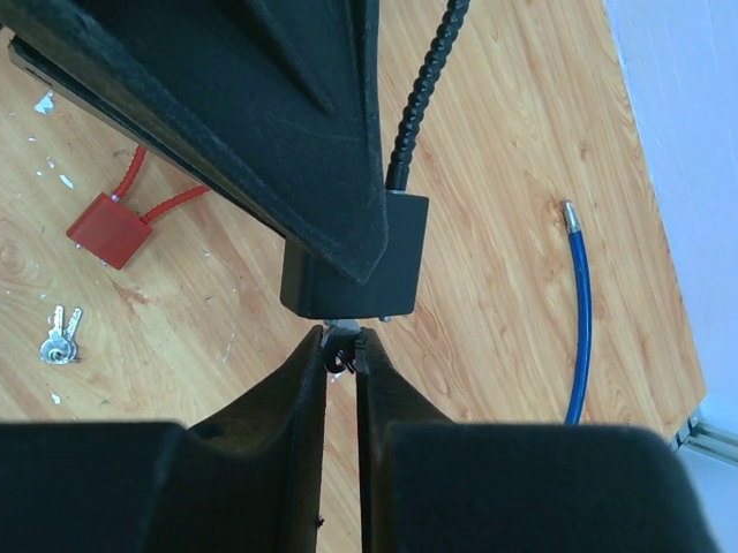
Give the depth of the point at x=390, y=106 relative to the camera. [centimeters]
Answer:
37.4 cm
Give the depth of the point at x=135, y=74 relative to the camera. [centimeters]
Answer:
6.2 cm
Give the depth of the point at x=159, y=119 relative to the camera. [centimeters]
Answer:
6.8 cm
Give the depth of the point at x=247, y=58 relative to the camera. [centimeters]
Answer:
8.2 cm
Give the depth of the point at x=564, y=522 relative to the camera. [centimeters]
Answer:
3.0 cm
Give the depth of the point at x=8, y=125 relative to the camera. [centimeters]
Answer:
26.0 cm
